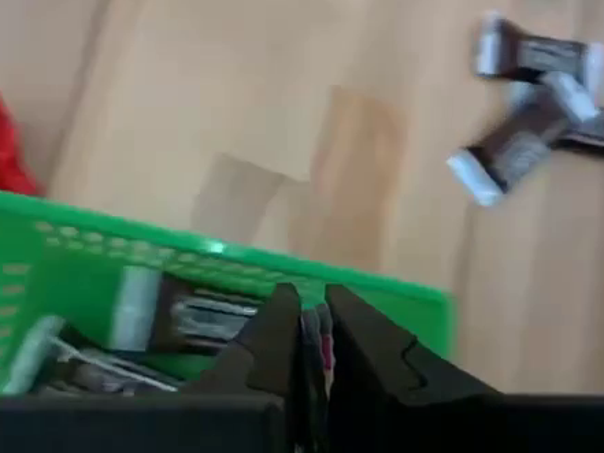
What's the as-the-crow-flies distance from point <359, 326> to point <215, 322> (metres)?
Approximately 0.100 metres.

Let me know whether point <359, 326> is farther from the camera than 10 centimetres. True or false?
False.

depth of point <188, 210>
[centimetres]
Around 17.6 centimetres.

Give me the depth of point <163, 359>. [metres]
Looks like 0.164 metres.

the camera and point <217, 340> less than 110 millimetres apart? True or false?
False.

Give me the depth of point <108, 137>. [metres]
Looks like 0.166 metres.

